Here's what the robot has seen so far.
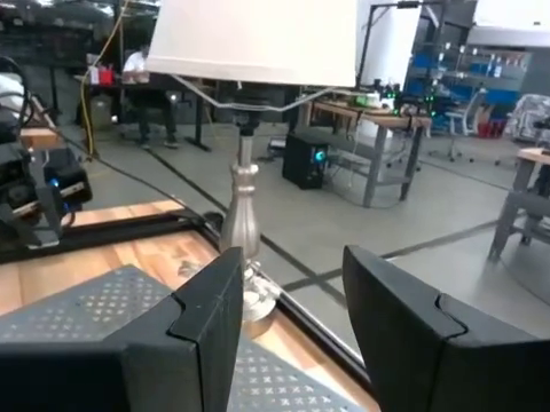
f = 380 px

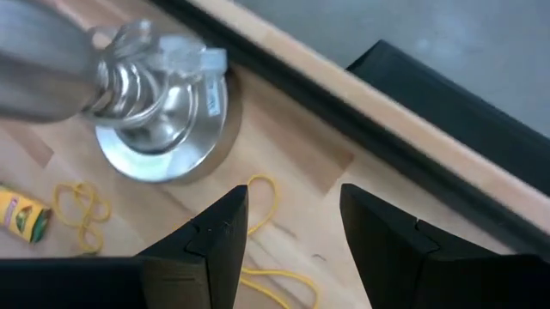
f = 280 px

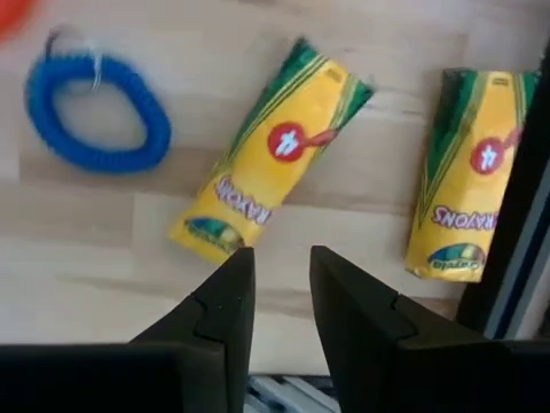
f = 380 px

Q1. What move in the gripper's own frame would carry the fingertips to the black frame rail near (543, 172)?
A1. right 0.119 meters, up 0.011 meters, forward 0.064 meters

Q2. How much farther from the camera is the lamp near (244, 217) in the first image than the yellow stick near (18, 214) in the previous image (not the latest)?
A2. 0.250 meters

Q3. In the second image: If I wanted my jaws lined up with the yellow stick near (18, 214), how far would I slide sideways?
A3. left 0.264 meters

